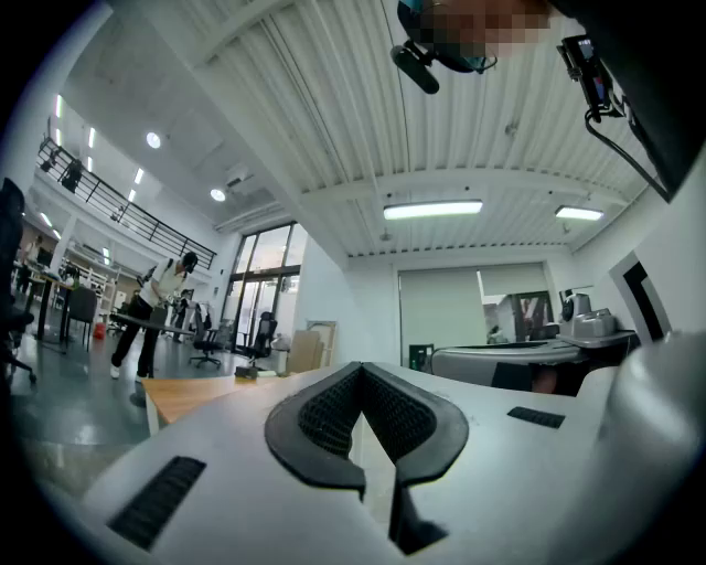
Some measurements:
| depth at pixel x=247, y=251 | 5.5 meters |
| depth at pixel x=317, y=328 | 3.4 meters |
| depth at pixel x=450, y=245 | 3.1 meters |
